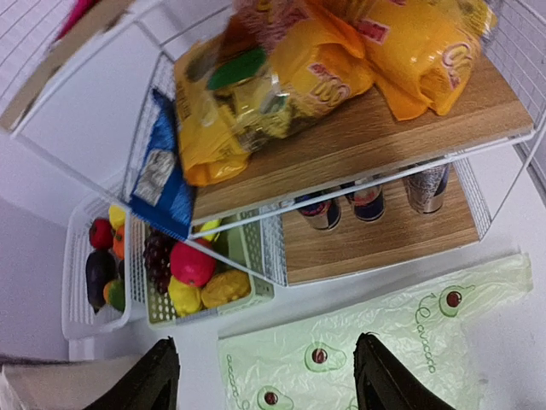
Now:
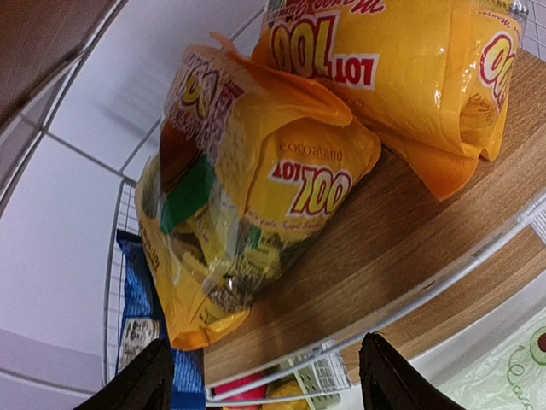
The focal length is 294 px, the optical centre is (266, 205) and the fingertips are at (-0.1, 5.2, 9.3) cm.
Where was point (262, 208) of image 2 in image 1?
[294, 83]
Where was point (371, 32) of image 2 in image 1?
[392, 15]
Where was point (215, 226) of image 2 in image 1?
[254, 91]
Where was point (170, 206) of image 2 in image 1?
[222, 71]
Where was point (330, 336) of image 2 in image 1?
[304, 189]
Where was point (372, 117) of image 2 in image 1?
[374, 61]
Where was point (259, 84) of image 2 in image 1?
[316, 16]
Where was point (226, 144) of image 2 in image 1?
[283, 43]
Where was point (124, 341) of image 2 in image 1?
[147, 163]
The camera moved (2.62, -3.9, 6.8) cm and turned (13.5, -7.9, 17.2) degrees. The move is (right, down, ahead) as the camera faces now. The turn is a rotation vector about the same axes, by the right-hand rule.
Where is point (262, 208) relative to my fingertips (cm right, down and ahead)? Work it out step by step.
Match in image 1: (294, 83)
Lens distortion: too large to triangulate
Estimated depth ≈ 10.6 cm
Right of the camera = (x − centre x) × depth / focal length = (262 − 266) × 10.6 / 294 = -0.1 cm
Down from the camera = (y − centre y) × depth / focal length = (208 − 205) × 10.6 / 294 = 0.1 cm
From the fingertips = (right, down, depth) − fingertips = (-0.1, 0.1, 10.6) − (-0.1, 5.2, 9.3) = (0.0, -5.1, 1.3) cm
If I closed now, would that point be between the fingertips? no
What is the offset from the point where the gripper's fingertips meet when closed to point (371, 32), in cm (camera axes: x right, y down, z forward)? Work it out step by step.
Match in image 1: (392, 15)
Lens distortion: too large to triangulate
Estimated depth ≈ 8.5 cm
Right of the camera ≈ 3.6 cm
Down from the camera ≈ -6.0 cm
From the fingertips = (right, down, depth) − fingertips = (3.6, -6.0, 8.5) − (-0.1, 5.2, 9.3) = (3.7, -11.2, -0.8) cm
If I closed now, would that point be between the fingertips? no
